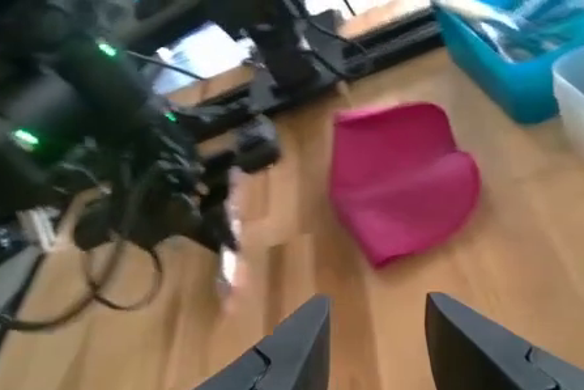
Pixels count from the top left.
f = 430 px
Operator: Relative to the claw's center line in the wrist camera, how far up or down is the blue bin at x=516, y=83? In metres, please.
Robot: up 0.05 meters
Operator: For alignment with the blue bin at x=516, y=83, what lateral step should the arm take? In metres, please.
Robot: right 0.13 meters
